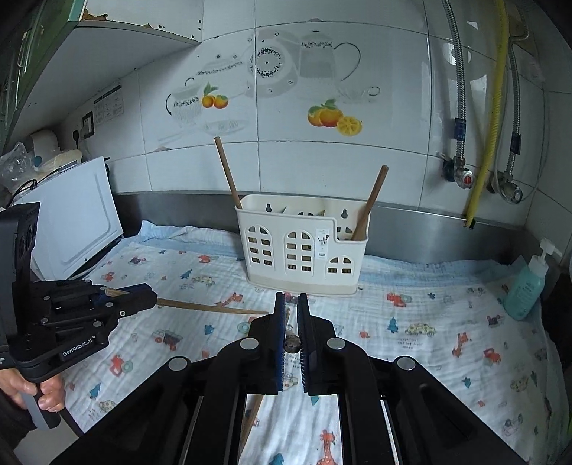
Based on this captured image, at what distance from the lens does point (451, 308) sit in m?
0.301

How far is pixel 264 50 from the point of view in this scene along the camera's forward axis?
33.4 cm

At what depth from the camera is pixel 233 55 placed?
348mm

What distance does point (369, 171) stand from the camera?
1.323 ft

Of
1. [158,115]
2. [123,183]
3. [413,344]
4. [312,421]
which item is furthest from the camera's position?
[123,183]

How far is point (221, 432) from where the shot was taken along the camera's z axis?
0.038 metres

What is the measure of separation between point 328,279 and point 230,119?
1.185ft

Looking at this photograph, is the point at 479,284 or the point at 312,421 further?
the point at 479,284

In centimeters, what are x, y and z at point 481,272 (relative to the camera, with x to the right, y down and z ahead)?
(43.6, 8.3, 36.5)

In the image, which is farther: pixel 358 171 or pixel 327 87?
pixel 358 171

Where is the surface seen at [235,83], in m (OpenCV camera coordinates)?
(-0.100, -0.297, 0.379)

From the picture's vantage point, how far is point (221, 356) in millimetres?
68

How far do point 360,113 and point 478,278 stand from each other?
419 mm

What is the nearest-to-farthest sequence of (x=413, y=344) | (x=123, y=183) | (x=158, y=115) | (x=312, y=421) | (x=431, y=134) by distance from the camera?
(x=312, y=421) → (x=413, y=344) → (x=431, y=134) → (x=158, y=115) → (x=123, y=183)

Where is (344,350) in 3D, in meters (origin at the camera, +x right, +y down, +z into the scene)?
(0.021, 0.042, 0.073)

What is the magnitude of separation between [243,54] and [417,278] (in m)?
0.553

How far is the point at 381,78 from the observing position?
12.33 inches

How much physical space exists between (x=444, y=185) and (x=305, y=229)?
30.8cm

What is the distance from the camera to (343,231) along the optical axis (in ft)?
1.186

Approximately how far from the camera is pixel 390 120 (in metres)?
0.347

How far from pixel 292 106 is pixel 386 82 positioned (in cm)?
18.1

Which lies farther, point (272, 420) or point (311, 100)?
point (311, 100)

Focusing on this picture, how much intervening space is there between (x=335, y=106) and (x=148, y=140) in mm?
462
